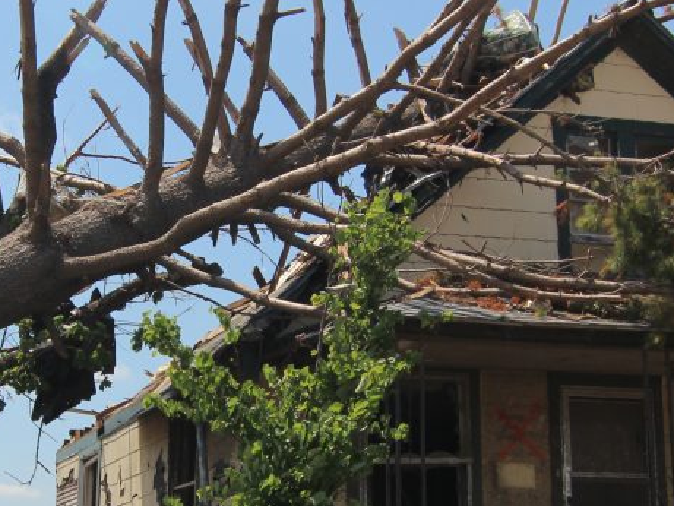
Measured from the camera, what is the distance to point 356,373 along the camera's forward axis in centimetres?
786

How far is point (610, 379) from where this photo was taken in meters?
12.3

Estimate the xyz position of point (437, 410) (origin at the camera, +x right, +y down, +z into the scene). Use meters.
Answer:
(0.87, 1.36, 12.00)

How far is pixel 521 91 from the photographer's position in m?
12.9

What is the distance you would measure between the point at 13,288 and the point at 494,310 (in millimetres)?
3889

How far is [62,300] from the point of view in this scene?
379 inches

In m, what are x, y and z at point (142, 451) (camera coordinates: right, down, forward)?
(-2.10, 2.15, 15.24)

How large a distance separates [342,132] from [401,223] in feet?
10.7

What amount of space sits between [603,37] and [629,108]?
2.64 feet

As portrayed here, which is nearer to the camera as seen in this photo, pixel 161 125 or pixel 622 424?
pixel 161 125

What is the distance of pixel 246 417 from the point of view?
7841 millimetres

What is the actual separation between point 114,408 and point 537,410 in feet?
21.0

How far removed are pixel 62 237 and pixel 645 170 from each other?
4.87m

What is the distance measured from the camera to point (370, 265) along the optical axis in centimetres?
803

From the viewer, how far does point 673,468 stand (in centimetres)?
1143

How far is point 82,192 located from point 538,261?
4270 mm

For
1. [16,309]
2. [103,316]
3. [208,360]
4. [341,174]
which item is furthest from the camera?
[103,316]

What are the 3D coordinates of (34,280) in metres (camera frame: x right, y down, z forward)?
(-1.97, 0.18, 9.23)

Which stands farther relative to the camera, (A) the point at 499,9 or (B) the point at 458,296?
(A) the point at 499,9

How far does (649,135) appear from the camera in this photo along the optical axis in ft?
45.4

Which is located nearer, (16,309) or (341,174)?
(16,309)

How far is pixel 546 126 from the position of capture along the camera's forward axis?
534 inches

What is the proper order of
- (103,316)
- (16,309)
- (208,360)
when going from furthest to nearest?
(103,316), (16,309), (208,360)
